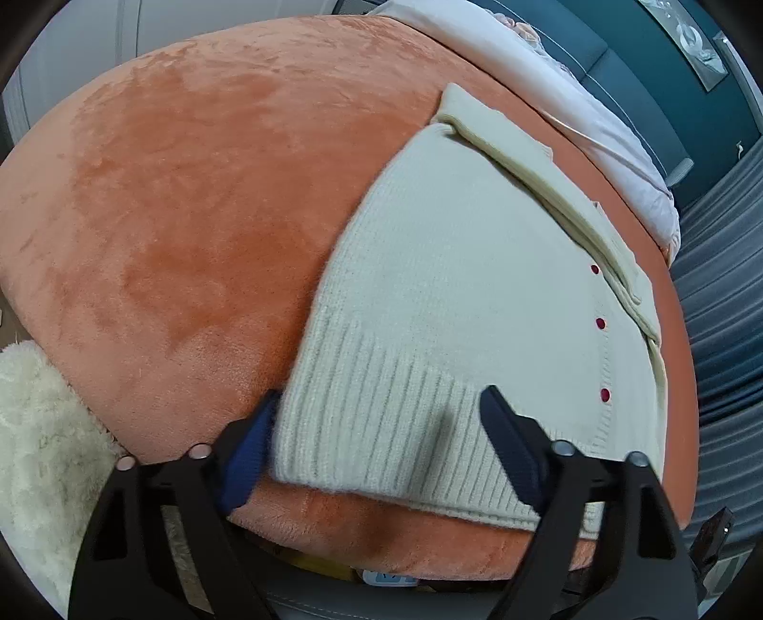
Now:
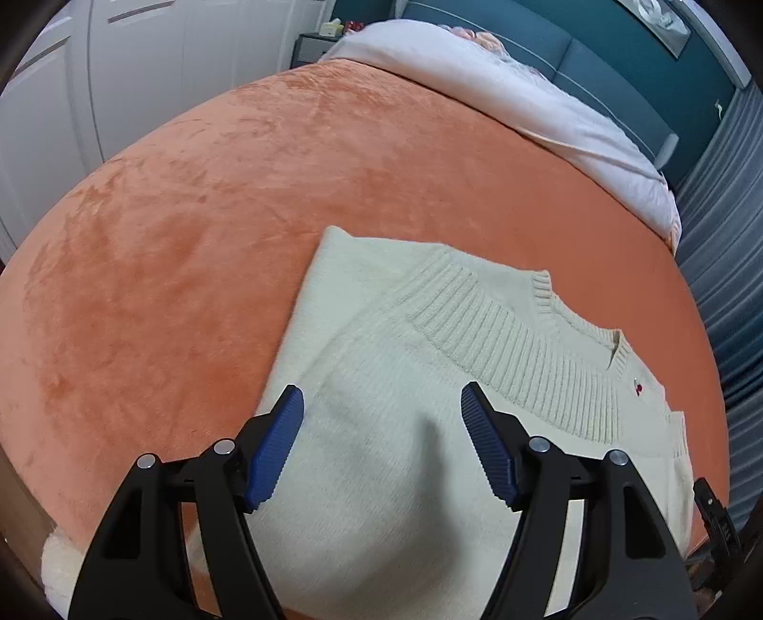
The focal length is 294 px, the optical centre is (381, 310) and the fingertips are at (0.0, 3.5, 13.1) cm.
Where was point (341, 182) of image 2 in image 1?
[391, 91]
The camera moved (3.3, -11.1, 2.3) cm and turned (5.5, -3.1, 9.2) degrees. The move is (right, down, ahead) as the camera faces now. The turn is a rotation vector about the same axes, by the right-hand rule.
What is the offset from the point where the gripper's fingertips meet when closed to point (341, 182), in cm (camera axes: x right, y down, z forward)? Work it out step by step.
Same point in image 1: (391, 91)
Lens distortion: too large to triangulate
Estimated depth ≈ 30.6 cm
Right of the camera ≈ -4.5 cm
Down from the camera ≈ -14.3 cm
From the fingertips = (right, down, depth) − fingertips = (-4.5, -14.3, 30.6) − (0.0, 3.5, 13.1) = (-4.5, -17.8, 17.5) cm
Would closing now pinch that exact spot? no
